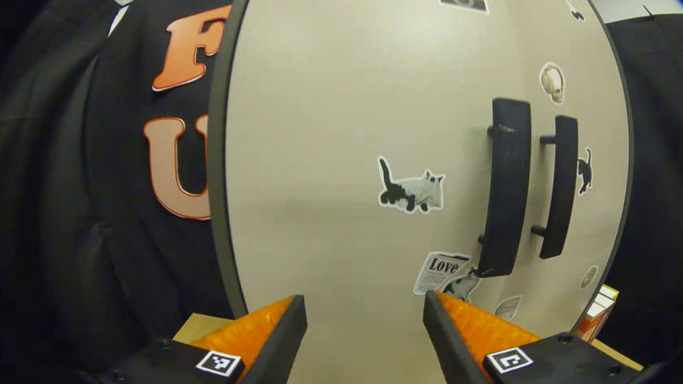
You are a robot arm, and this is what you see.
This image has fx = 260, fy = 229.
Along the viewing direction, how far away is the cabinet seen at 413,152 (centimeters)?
The camera sees the cabinet seen at 413,152 at a depth of 18.3 cm.

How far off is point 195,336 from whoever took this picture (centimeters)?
The camera is separated from point 195,336 by 51.1 cm.

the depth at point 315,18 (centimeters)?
From where the picture was taken, point 315,18 is about 16.7 cm away.

